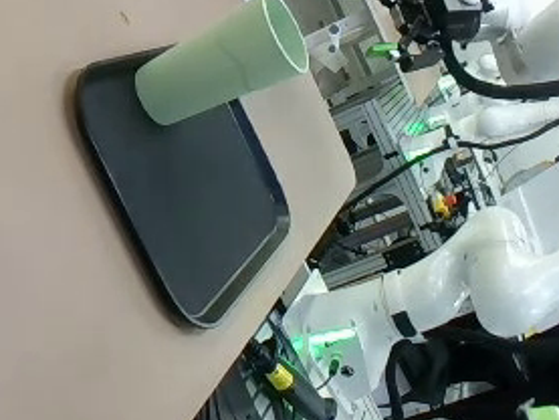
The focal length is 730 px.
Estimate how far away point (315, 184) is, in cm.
109.2
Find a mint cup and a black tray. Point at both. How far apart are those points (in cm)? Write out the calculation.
Mint cup: pixel (255, 49), depth ≈ 64.6 cm
Black tray: pixel (196, 194), depth ≈ 73.8 cm
Difference in the image plane ≈ 14.9 cm
Depth difference = 73.8 − 64.6 = 9.2 cm
Total distance = √(difference in the image plane² + depth difference²) = √(14.9² + 9.2²) = 17.5 cm
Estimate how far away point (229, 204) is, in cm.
79.9
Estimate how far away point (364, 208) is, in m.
2.986
